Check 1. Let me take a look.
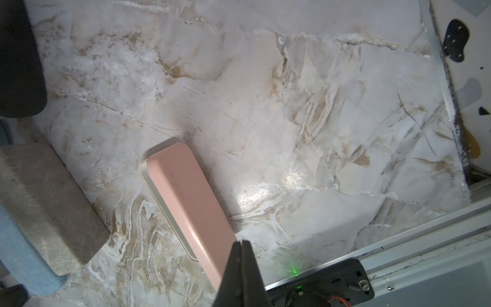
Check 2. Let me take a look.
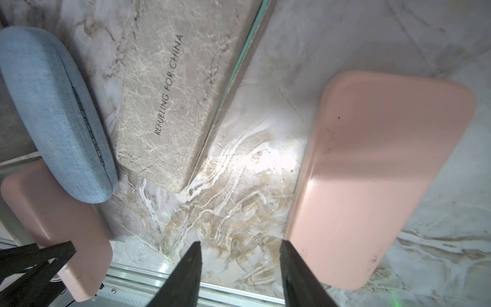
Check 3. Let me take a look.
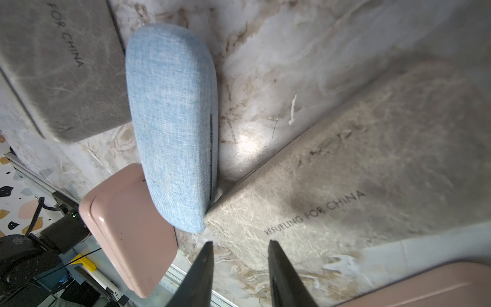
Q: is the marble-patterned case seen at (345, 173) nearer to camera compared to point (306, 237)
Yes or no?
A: Yes
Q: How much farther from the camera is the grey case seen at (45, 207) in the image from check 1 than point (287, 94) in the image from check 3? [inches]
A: 3.9 in
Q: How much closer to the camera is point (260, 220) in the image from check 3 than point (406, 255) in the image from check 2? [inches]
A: 1.7 in
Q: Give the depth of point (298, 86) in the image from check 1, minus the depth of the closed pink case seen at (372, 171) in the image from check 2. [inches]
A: 4.2 in
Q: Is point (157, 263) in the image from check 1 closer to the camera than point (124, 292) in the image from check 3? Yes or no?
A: Yes
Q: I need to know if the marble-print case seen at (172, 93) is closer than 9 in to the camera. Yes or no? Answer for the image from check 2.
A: Yes
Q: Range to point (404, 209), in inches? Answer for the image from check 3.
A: 3.0 in
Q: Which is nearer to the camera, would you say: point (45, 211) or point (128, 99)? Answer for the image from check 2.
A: Point (128, 99)
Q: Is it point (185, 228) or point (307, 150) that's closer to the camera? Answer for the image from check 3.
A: Point (307, 150)
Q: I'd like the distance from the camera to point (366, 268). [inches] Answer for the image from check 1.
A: 10.0 in
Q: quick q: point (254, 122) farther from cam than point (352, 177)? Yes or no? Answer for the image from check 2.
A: Yes
